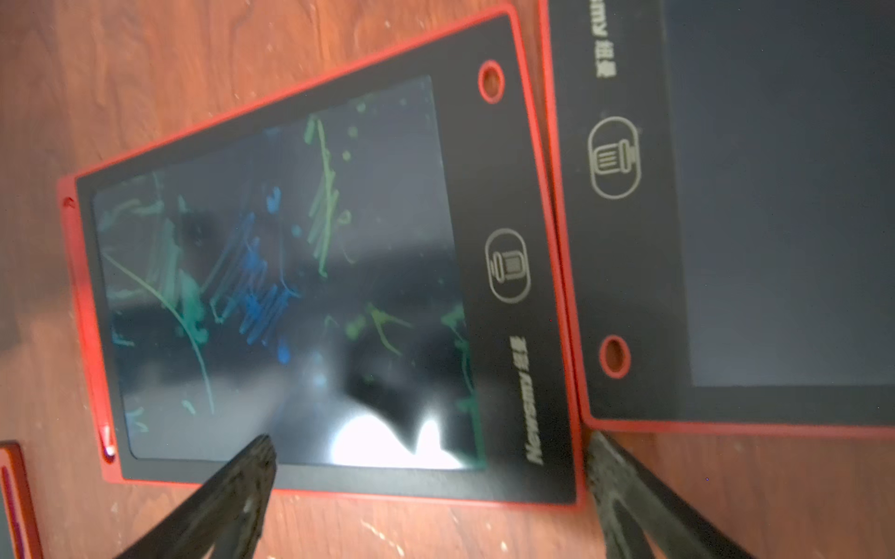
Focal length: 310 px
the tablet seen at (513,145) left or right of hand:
right
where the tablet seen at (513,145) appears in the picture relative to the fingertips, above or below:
above
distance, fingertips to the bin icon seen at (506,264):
0.058 metres
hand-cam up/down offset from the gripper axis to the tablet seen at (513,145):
0.079 metres up
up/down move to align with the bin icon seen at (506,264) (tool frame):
0.048 metres up
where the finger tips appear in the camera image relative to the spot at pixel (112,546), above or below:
above
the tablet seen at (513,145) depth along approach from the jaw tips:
0.037 metres
